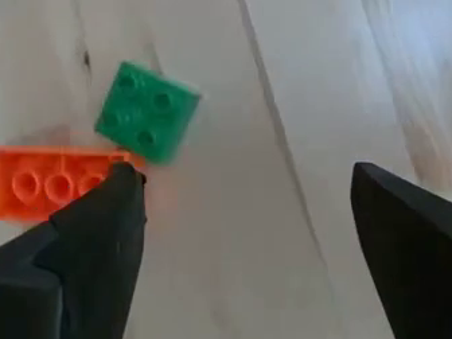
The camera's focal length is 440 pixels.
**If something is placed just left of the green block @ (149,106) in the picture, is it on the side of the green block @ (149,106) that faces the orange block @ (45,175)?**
Yes

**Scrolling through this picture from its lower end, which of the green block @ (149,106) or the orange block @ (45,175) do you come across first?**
The orange block

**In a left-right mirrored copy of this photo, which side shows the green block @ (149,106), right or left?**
Right

